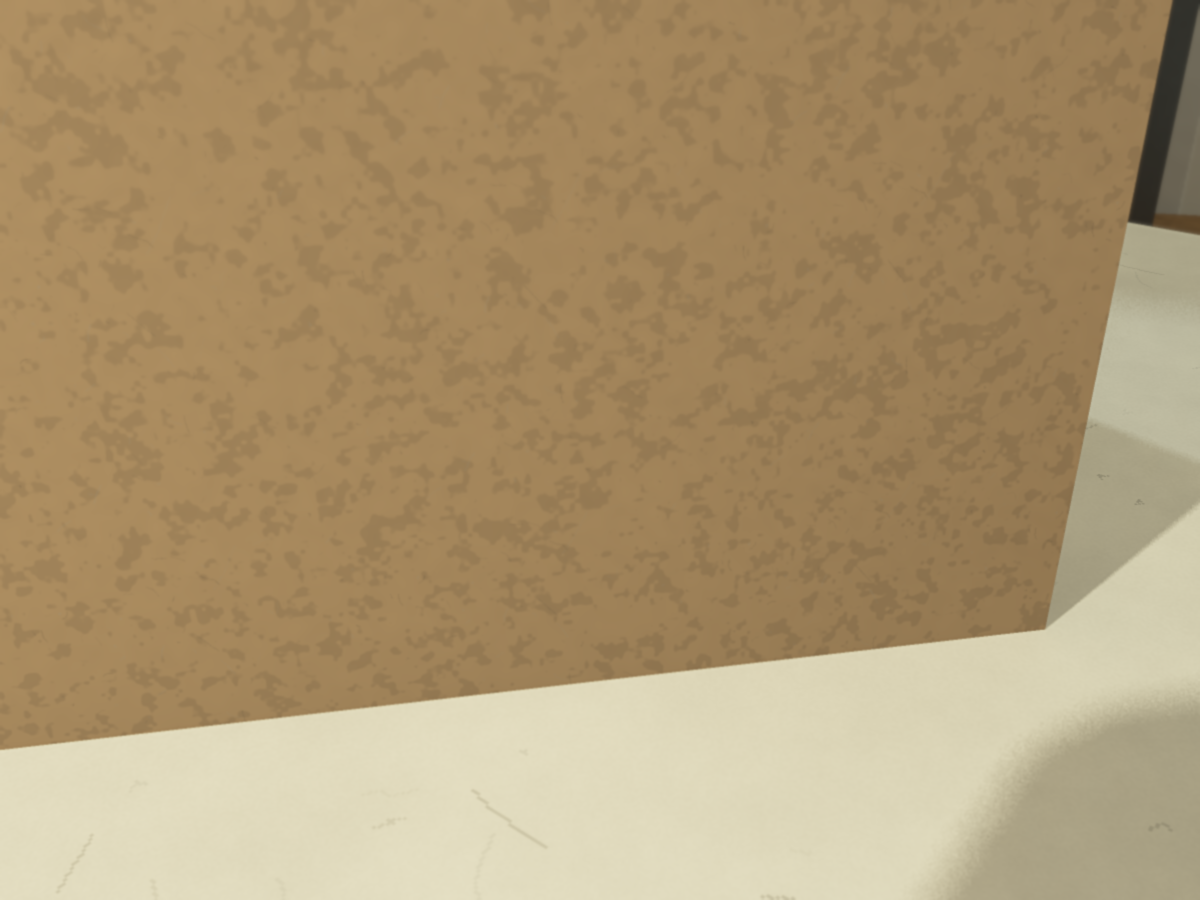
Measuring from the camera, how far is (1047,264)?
8.59 inches

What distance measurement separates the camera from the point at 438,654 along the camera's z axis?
0.237 metres

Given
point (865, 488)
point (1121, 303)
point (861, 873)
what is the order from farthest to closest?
1. point (1121, 303)
2. point (865, 488)
3. point (861, 873)

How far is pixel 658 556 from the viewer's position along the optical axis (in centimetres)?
23.4

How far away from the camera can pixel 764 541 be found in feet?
0.777

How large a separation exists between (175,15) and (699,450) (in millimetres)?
114

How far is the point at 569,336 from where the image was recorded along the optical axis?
0.687 ft

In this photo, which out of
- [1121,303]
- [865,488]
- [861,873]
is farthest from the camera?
[1121,303]

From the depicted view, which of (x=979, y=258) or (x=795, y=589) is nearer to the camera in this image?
(x=979, y=258)

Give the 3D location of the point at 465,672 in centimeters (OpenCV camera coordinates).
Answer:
(-2.7, 4.4, 24.0)

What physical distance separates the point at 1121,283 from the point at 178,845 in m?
0.375

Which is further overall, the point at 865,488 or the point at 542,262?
the point at 865,488

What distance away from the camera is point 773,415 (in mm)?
224

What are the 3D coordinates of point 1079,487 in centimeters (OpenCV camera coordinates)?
(12.4, 1.0, 31.3)

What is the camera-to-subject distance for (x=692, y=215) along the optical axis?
0.203 m

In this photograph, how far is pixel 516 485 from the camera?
0.728ft

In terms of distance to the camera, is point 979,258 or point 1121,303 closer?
point 979,258

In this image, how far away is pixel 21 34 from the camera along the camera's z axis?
0.173 m

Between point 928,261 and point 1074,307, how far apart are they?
32mm

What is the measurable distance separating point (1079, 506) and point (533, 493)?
0.156 metres

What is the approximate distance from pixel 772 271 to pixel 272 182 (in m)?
0.085

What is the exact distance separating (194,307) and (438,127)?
50 mm

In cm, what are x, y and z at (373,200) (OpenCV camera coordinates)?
(-3.6, -4.0, 19.3)
